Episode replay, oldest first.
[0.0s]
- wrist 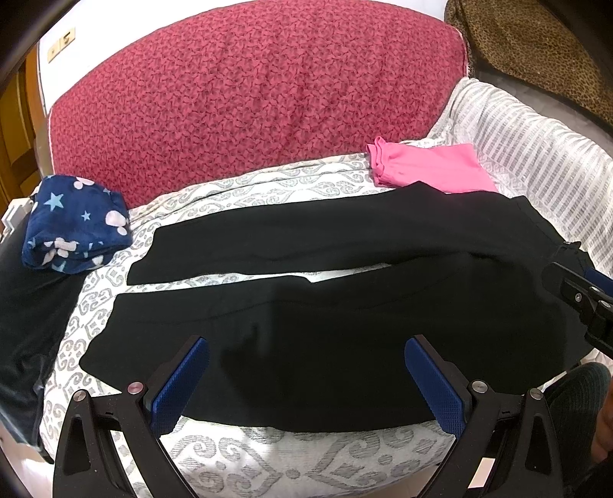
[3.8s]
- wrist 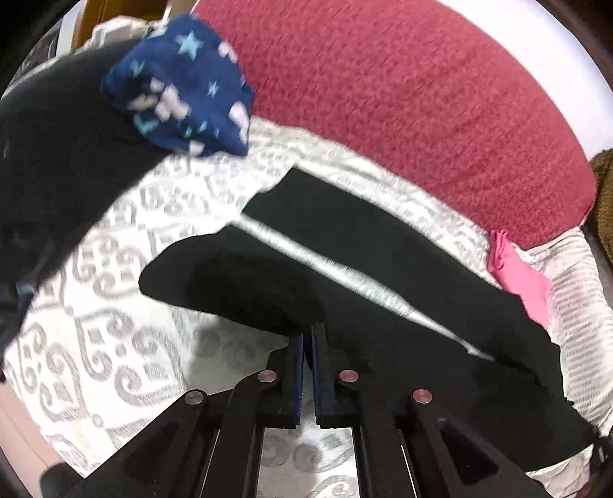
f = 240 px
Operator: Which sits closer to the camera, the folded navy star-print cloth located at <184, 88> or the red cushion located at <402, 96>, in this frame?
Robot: folded navy star-print cloth
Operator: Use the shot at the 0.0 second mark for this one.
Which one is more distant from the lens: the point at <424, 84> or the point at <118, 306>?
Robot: point at <424, 84>
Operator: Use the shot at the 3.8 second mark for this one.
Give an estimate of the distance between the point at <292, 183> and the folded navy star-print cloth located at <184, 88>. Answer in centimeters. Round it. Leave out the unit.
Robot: 22
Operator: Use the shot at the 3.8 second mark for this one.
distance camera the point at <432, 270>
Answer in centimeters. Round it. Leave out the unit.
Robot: 30
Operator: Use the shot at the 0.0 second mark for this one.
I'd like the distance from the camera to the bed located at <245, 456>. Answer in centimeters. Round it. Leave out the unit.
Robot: 15
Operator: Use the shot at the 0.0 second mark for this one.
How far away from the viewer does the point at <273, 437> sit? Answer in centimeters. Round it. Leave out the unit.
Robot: 16
